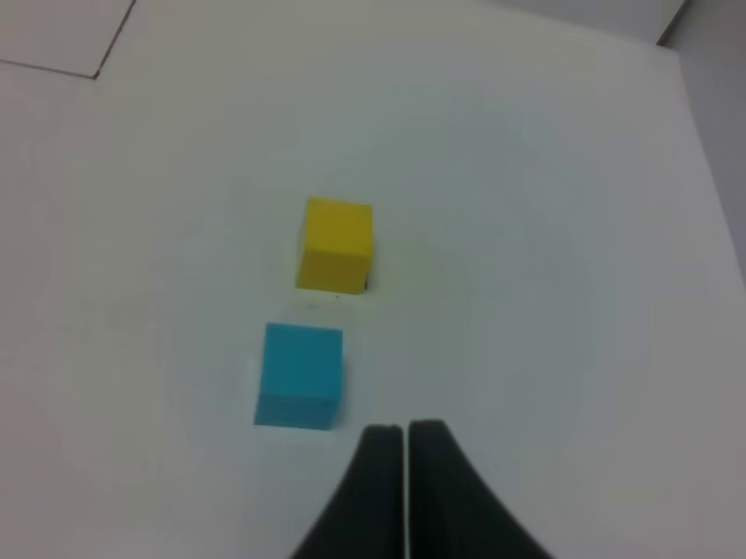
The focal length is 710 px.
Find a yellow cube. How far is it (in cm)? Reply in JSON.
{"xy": [338, 227], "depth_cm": 41.3}
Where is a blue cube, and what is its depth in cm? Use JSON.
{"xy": [301, 367], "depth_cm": 35.7}
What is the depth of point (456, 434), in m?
0.397
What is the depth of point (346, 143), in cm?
51.9
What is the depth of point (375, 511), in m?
0.088
